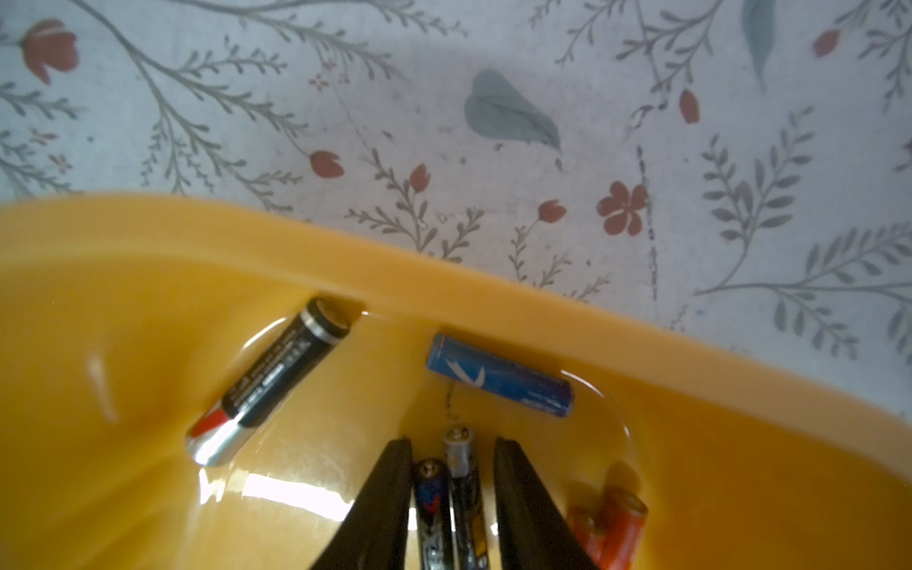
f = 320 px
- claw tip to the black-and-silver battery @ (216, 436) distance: 6.4cm
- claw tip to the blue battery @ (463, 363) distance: 2.9cm
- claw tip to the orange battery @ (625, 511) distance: 5.5cm
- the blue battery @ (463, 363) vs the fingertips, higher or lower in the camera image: higher
